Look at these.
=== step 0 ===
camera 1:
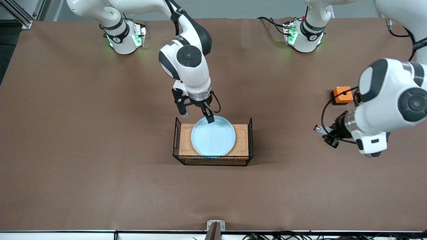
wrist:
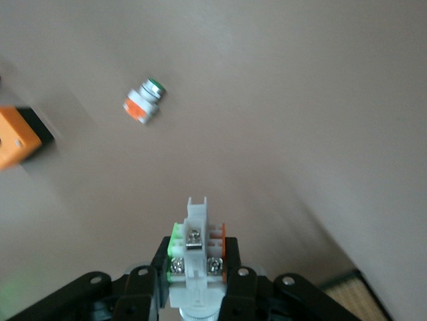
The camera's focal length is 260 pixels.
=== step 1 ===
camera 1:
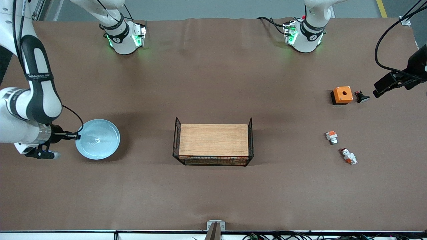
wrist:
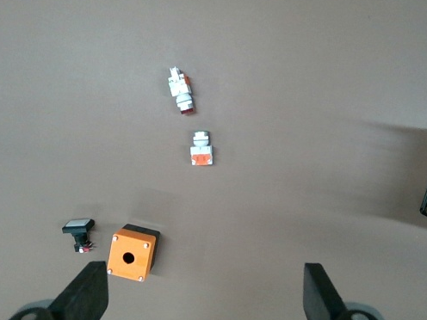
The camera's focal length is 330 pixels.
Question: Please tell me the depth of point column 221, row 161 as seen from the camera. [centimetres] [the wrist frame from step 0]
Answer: 42.5 centimeters

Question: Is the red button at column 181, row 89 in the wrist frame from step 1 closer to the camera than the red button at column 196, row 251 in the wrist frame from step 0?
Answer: no

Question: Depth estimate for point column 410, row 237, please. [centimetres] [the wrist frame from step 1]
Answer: 61.3 centimeters

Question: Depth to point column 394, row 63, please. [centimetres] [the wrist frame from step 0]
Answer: 36.3 centimeters

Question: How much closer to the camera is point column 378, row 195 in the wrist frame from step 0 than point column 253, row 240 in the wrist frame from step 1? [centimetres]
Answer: 23.9 centimeters

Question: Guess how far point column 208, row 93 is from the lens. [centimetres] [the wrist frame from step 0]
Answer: 40.4 centimeters

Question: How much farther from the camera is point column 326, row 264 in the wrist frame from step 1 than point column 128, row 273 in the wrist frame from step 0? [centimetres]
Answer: 51.3 centimeters

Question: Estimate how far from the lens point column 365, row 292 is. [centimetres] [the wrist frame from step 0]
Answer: 40.6 centimeters

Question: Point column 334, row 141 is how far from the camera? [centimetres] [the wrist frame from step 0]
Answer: 39.6 centimeters

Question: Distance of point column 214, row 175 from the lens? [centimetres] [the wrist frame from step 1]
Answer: 63.8 centimeters

